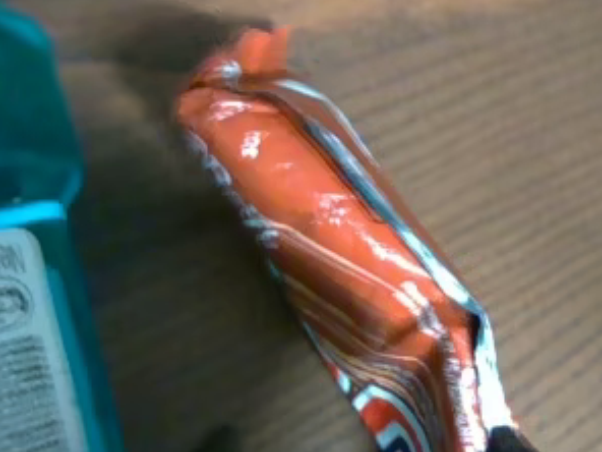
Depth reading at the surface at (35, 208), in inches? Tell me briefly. Estimated at 3.8 inches.
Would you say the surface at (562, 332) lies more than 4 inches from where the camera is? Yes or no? Yes
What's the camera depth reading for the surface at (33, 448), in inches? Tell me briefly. Maybe 3.3 inches.
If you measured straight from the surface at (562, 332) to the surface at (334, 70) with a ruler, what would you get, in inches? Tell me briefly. I get 3.3 inches.
